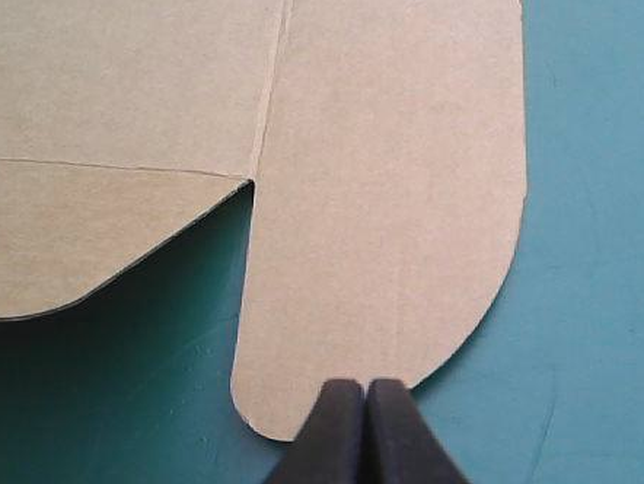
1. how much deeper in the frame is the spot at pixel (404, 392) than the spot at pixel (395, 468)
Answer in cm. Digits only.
2.4
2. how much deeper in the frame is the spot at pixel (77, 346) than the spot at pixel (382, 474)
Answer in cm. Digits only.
15.9
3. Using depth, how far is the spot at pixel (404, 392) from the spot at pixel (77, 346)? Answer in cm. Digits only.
16.6
